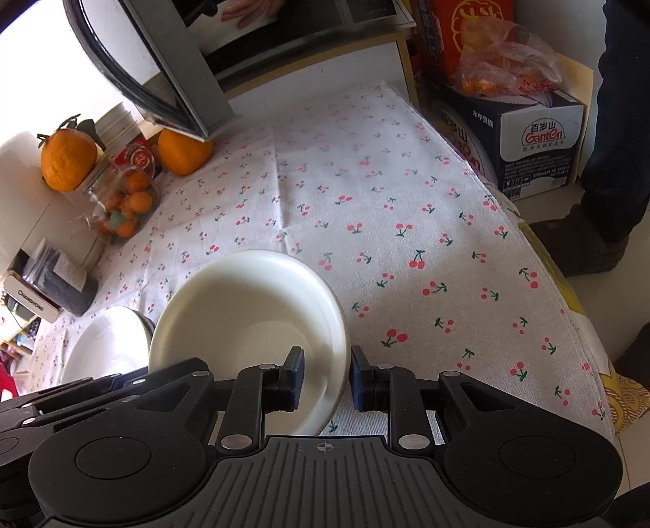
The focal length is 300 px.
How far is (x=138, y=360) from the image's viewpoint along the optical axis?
0.747ft

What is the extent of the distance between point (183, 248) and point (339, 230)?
19.7 cm

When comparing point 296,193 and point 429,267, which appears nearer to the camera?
point 429,267

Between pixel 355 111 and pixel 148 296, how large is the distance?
384 mm

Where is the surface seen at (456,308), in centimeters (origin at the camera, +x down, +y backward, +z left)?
(2.0, -19.5, -8.9)

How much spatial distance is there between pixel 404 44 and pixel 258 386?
23.04 inches

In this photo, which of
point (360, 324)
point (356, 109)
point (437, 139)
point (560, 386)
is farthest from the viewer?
point (356, 109)

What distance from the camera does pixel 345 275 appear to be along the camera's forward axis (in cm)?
24.3

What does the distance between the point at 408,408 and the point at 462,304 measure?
0.146m

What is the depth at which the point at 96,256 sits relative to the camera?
416 mm

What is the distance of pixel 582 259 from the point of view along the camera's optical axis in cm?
45.4

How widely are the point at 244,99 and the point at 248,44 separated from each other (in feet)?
0.380

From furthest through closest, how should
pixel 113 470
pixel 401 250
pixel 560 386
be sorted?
pixel 401 250 → pixel 560 386 → pixel 113 470

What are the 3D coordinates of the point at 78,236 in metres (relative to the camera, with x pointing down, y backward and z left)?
(-0.071, -0.369, 0.403)

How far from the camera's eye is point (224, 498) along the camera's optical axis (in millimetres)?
40

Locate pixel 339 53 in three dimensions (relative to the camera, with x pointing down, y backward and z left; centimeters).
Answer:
(-39.4, -42.0, -2.3)

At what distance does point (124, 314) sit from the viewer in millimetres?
238

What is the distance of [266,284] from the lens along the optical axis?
0.158 metres

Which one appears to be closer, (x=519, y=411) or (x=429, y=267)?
(x=519, y=411)

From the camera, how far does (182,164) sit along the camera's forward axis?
43.0 centimetres

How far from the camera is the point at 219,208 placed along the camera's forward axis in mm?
363

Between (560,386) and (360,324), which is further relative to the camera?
(360,324)

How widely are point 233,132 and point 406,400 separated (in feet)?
1.827
